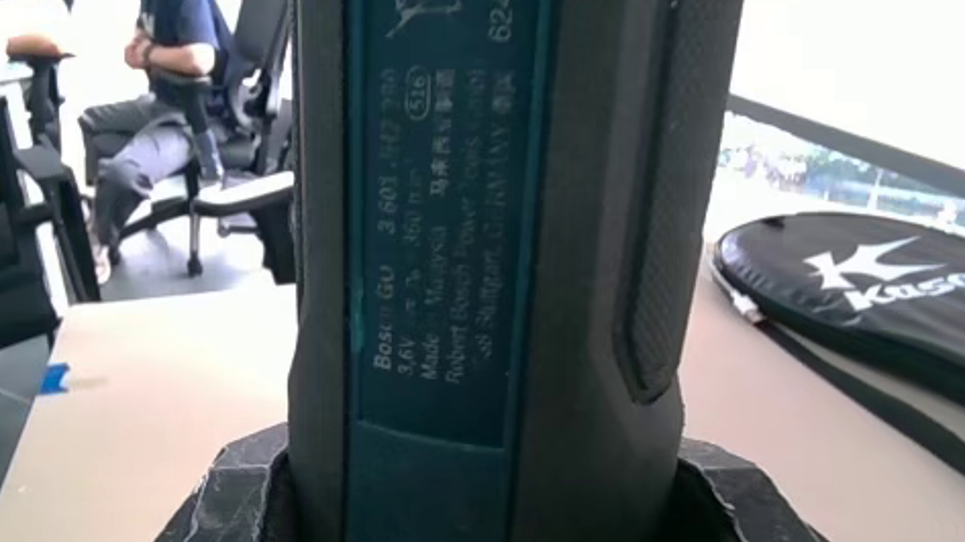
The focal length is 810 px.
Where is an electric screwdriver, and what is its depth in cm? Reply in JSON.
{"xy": [517, 37], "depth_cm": 5.6}
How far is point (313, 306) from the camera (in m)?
0.066
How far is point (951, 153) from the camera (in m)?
0.888
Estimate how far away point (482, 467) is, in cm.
6.4
